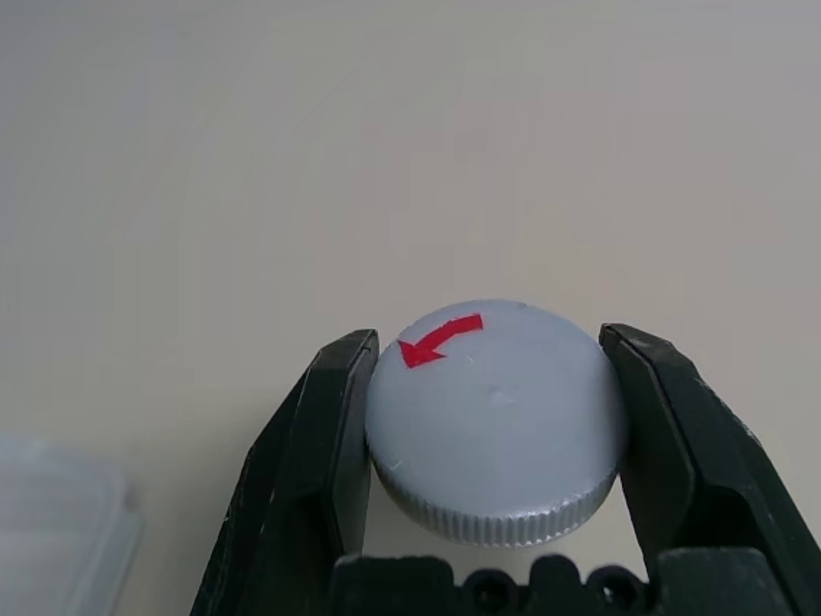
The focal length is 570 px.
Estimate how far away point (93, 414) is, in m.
0.20
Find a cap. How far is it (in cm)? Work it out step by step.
Pixel: (495, 417)
Opposite edges: (367, 424), (625, 424)
Apparent span = 625 - 367 = 258 px
Physical span ≈ 4.7 cm
Distance = focal length · physical span / apparent span = 570 · 4.7 / 258 = 10.4 cm
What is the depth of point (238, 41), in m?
0.38
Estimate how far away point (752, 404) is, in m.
0.17
